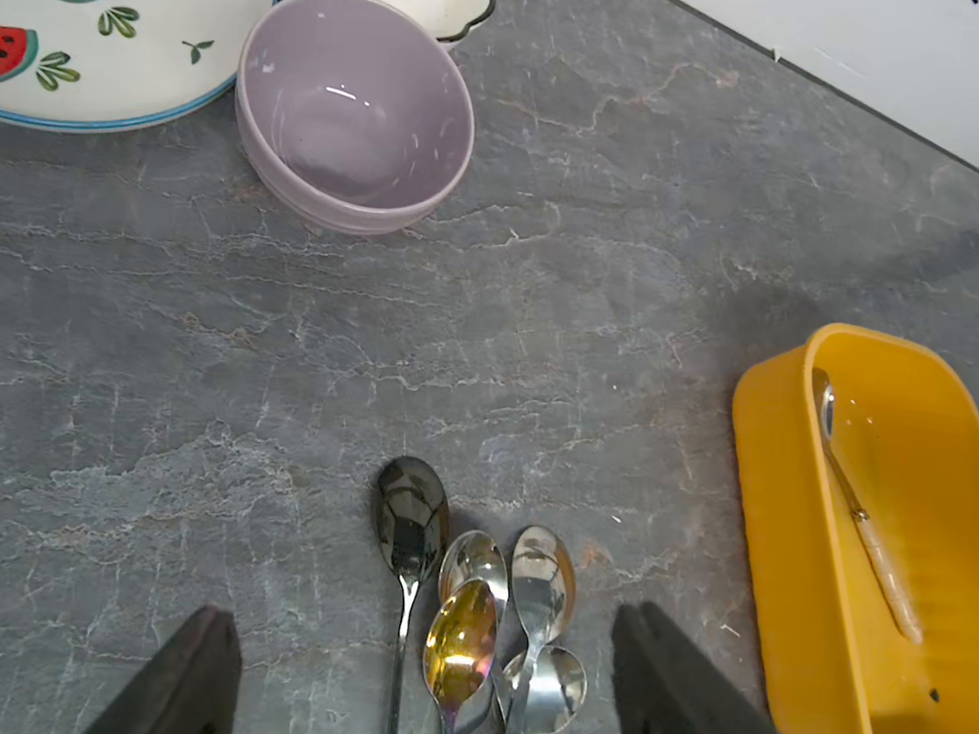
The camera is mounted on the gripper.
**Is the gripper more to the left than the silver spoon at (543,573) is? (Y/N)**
Y

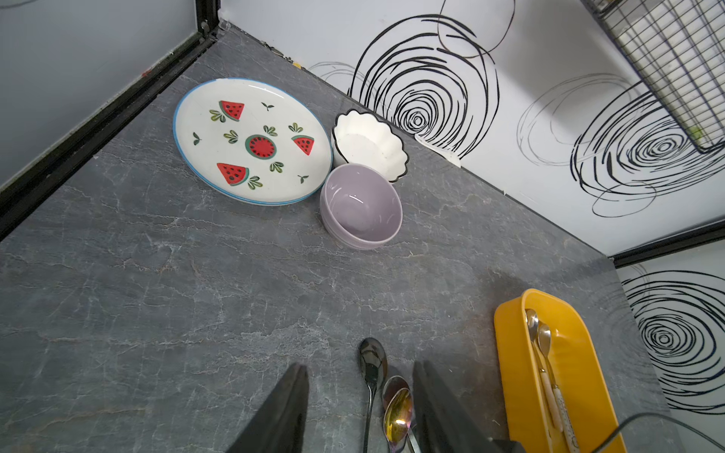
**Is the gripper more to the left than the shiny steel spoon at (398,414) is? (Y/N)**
Y

